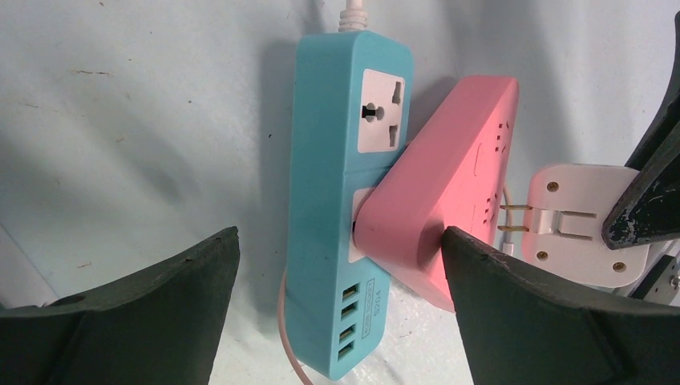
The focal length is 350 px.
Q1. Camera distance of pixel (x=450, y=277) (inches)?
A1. 5.4 inches

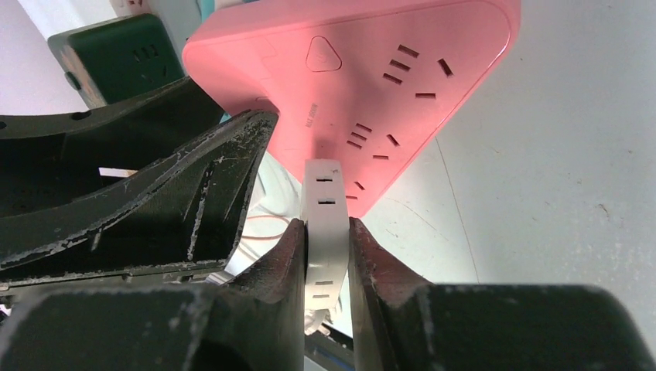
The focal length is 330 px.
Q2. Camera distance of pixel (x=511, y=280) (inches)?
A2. 7.3 inches

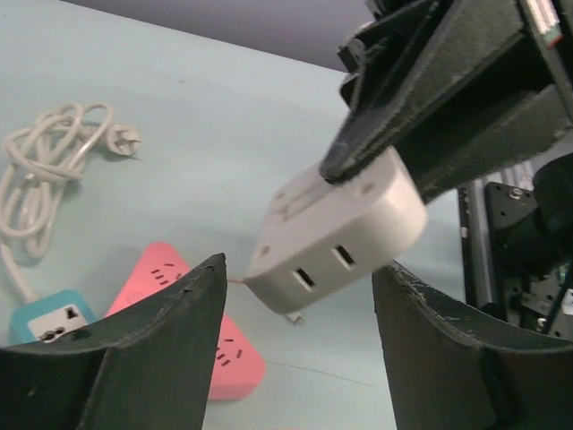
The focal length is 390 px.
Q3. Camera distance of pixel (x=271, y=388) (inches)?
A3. 12.9 inches

